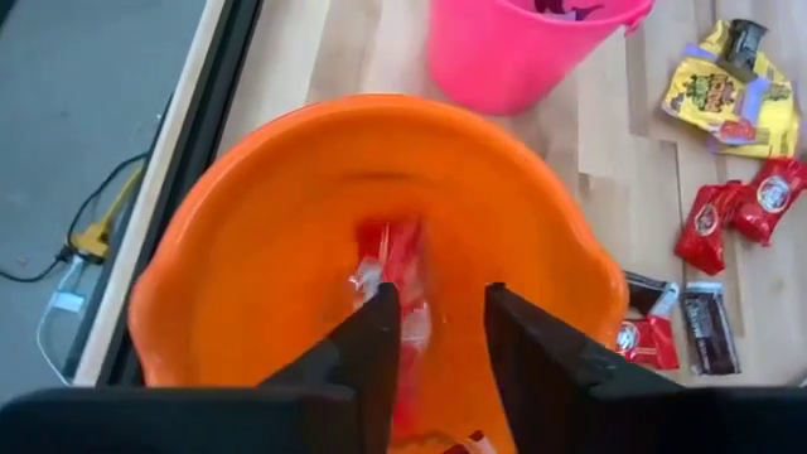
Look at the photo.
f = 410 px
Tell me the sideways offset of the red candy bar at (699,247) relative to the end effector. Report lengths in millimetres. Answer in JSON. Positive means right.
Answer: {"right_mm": 205}
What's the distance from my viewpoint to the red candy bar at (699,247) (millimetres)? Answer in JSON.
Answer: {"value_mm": 300}
